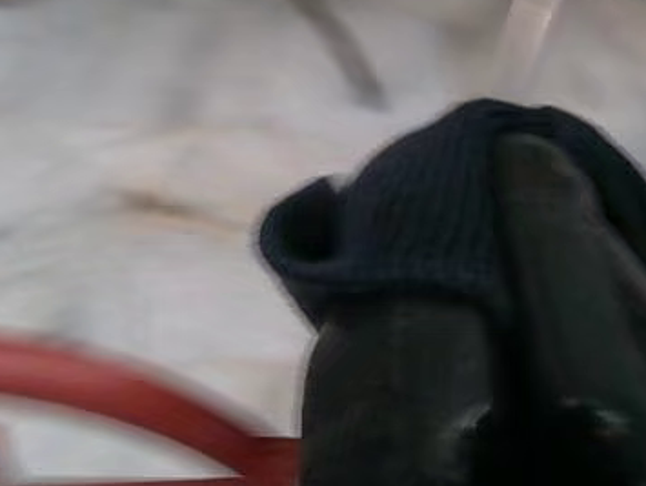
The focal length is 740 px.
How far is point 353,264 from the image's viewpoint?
6.6cm

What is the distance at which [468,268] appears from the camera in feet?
0.201

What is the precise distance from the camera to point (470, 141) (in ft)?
0.263

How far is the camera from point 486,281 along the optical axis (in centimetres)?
6.0

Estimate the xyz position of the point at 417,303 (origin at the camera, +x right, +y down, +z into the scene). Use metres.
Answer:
(0.008, 0.005, 0.061)

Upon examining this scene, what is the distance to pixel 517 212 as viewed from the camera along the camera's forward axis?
69 mm

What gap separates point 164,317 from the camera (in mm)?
919

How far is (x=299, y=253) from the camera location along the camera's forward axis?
7.7cm

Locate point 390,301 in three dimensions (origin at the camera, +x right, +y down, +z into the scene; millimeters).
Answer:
(6, 5, 62)

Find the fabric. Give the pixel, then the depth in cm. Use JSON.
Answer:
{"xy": [413, 226], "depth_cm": 6.7}

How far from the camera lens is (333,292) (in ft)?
0.216
